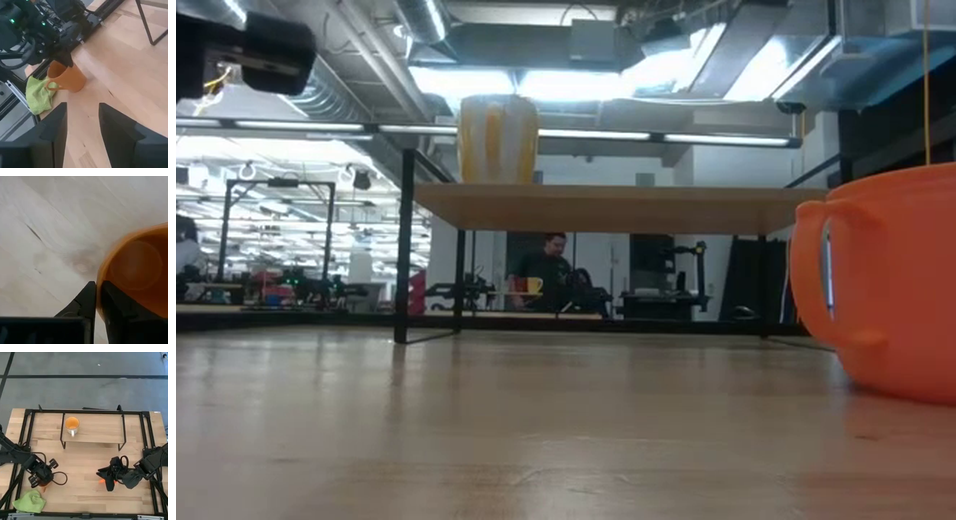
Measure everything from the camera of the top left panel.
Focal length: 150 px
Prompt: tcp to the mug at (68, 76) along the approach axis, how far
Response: 327 mm

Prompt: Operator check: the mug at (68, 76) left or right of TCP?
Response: left

